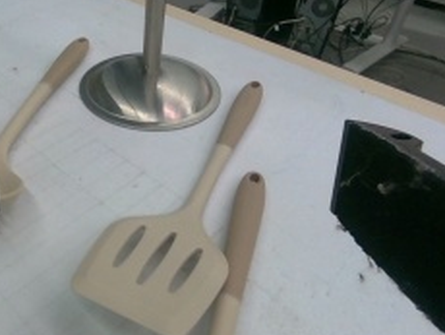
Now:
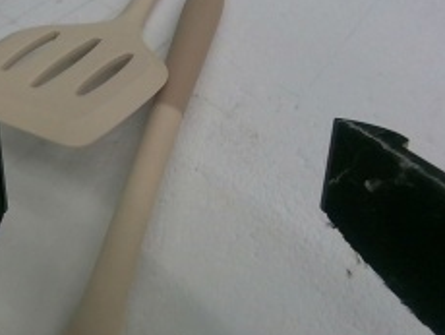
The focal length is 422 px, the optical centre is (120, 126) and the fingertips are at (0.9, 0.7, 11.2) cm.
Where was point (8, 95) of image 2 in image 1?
[123, 292]
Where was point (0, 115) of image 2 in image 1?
[120, 310]
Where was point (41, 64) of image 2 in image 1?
[139, 261]
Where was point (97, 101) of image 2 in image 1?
[184, 298]
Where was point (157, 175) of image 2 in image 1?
out of view
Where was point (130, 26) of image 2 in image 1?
[194, 215]
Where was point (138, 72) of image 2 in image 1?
[209, 269]
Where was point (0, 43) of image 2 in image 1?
[107, 238]
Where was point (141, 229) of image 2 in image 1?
out of view
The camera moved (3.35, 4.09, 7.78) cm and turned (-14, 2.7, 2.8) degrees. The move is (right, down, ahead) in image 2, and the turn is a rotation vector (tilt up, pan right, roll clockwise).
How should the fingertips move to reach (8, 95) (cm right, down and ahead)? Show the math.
Same point in image 1: (123, 292)
Lens distortion: small
Without the rotation = (123, 292) rotated by (14, -2.7, -2.8) degrees = (109, 182)
Disparity in x = 109 − 8 = 101 px
Pixels from centre = 109 − 120 = -11 px
Depth = (focal length × move right − pixels from centre × move ahead) ÷ disparity = (422 × 3.35 − (-11) × 7.78) ÷ 101 = (1413.7 − (-85.58)) ÷ 101 = 1499.28 ÷ 101 = 14.8 cm
Right of the camera = (x − centre x) × depth ÷ focal length = (8 − 120) × 14.8 ÷ 422 = -3.9 cm
Down from the camera = (y − centre y) × depth ÷ focal length = (95 − 126) × 14.8 ÷ 422 = -1.1 cm
Offset = (right, down, depth) − fingertips = (-3.9, -1.1, 14.8) − (0.9, 0.7, 11.2) = (-4.8, -1.8, 3.6) cm
Between the fingers? no
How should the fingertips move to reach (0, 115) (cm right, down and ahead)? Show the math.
Same point in image 1: (120, 310)
Lens distortion: small
Without the rotation = (120, 310) rotated by (14, -2.7, -2.8) degrees = (107, 197)
Disparity in x = 107 − 0 = 107 px
Pixels from centre = 107 − 120 = -13 px
Depth = (focal length × move right − pixels from centre × move ahead) ÷ disparity = (422 × 3.35 − (-13) × 7.78) ÷ 107 = (1413.7 − (-101.14)) ÷ 107 = 1514.84 ÷ 107 = 14.2 cm
Right of the camera = (x − centre x) × depth ÷ focal length = (0 − 120) × 14.2 ÷ 422 = -4.0 cm
Down from the camera = (y − centre y) × depth ÷ focal length = (115 − 126) × 14.2 ÷ 422 = -0.4 cm
Offset = (right, down, depth) − fingertips = (-4.0, -0.4, 14.2) − (0.9, 0.7, 11.2) = (-4.9, -1.1, 3.0) cm
Between the fingers? no
